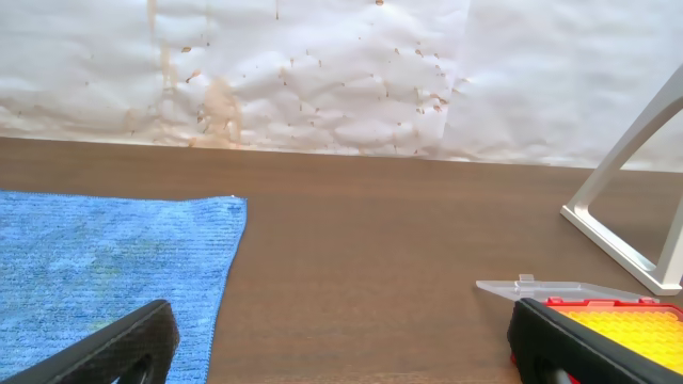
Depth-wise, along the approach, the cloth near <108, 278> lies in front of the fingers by 16 cm.
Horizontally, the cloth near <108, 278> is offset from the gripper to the left.
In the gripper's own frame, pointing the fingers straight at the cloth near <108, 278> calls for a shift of 22 cm to the left and 14 cm down.
